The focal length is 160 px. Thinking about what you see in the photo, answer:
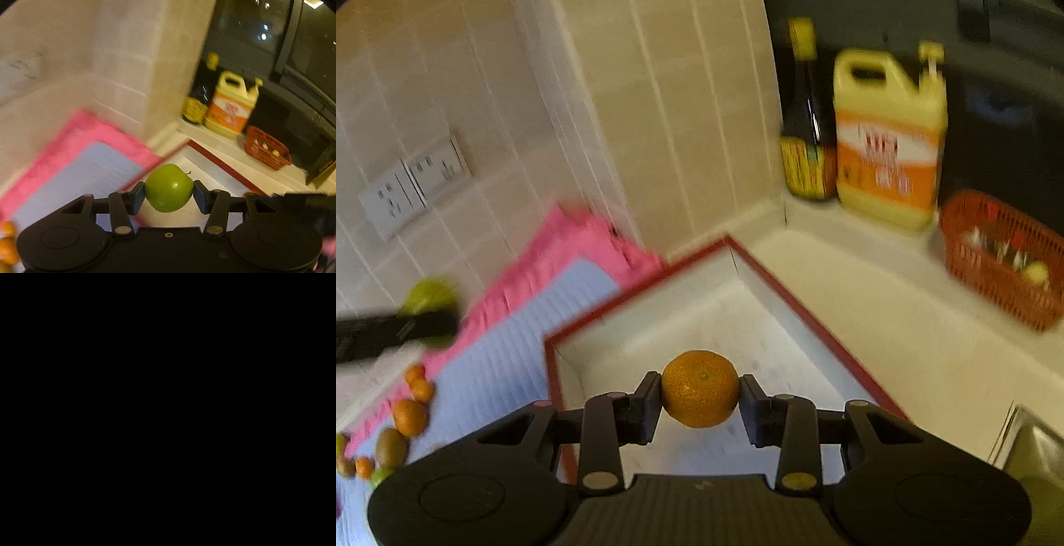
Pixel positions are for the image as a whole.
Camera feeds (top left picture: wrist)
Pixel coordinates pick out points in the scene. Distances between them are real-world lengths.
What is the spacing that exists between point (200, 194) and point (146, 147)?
0.29 meters

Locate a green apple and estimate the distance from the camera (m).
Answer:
[169, 188], 0.128 m

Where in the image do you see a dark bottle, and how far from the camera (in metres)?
(201,92), 0.513 metres

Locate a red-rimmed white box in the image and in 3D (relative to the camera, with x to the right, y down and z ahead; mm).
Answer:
[222, 165], at (128, 44, 353)

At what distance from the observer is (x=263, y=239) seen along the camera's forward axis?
4.7 centimetres

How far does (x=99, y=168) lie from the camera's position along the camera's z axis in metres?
0.36

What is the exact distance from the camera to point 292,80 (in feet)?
1.21

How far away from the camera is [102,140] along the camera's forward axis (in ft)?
1.26

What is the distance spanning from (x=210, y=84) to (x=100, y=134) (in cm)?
39.0

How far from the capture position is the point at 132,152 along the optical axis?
0.38 m

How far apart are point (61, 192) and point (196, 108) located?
0.49 m

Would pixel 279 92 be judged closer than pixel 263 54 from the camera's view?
No

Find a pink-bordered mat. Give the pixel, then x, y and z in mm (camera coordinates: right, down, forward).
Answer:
[88,151], at (-211, 12, 376)

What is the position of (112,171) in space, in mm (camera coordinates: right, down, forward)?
(-134, 59, 361)

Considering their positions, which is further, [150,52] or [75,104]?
[75,104]

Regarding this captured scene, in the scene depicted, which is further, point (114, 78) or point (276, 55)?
point (276, 55)

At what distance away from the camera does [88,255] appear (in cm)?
4.1

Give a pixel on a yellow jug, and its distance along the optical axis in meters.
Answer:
[233, 104], 0.483 meters

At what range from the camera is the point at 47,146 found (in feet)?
1.06

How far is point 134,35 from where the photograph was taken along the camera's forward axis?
0.25 metres

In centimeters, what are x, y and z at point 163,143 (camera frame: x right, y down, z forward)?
(-1.5, -1.1, 51.6)

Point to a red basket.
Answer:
[266, 148]
